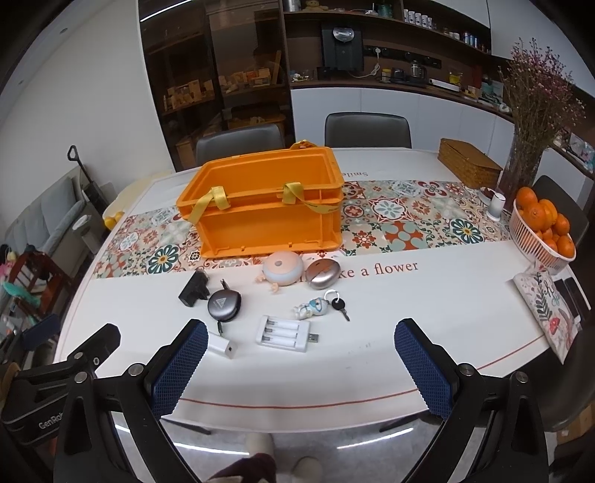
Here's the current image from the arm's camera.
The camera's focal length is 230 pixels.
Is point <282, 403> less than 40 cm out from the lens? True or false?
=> True
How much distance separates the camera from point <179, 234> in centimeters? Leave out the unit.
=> 53.4
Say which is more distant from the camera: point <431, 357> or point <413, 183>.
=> point <413, 183>
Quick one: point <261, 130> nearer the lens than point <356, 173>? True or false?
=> False
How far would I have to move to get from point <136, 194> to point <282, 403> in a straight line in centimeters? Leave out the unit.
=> 177.6
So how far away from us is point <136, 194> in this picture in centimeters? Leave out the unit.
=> 136.4
